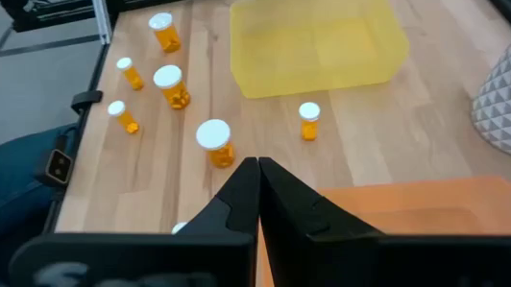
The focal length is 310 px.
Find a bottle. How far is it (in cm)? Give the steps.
Position in the image: (212, 136)
Opposite edges: (200, 146), (230, 141)
Span in the image = √((230 - 200)² + (146 - 141)²) = 30 px
True span ≈ 3.8 cm
Depth = focal length · true span / span in the image = 310 · 3.8 / 30 = 39.3 cm
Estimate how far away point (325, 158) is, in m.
0.427
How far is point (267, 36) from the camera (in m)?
0.590
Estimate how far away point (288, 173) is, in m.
0.089
